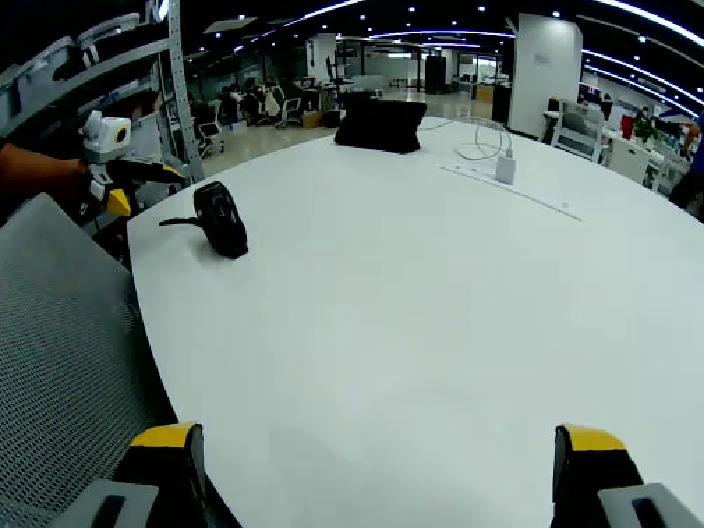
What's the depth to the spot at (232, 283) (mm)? 322 mm
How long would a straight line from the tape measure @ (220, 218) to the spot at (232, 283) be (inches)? 3.3 in
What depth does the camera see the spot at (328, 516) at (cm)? 13.3 cm
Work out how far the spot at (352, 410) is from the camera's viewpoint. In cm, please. 19.5 cm
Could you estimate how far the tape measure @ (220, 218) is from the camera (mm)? 340 mm
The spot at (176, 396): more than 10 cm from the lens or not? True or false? true
